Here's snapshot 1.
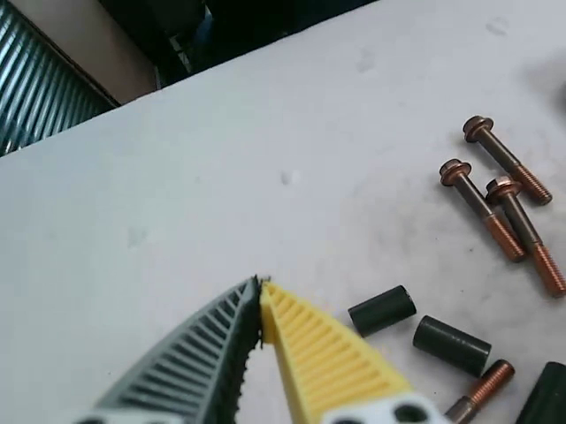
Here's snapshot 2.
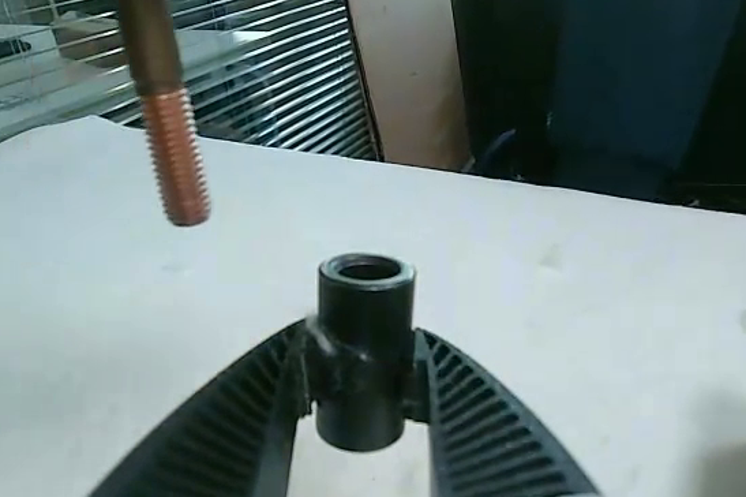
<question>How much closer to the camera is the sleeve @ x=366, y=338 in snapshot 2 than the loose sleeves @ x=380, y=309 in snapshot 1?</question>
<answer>9.3 cm</answer>
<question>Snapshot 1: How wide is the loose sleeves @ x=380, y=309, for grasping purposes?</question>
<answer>1.7 cm</answer>
